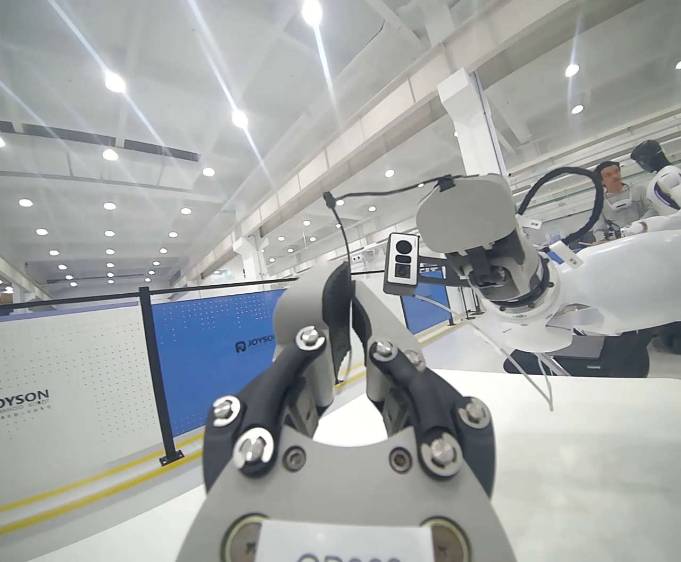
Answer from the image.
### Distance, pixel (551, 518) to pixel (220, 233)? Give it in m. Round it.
Around 7.26 metres

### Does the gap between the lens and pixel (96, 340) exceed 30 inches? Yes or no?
Yes

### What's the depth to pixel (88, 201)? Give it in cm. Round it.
Around 455 centimetres

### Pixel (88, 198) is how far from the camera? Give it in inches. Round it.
Around 176 inches

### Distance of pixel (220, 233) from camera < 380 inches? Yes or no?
Yes

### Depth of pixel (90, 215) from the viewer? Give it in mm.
Around 4841 millimetres

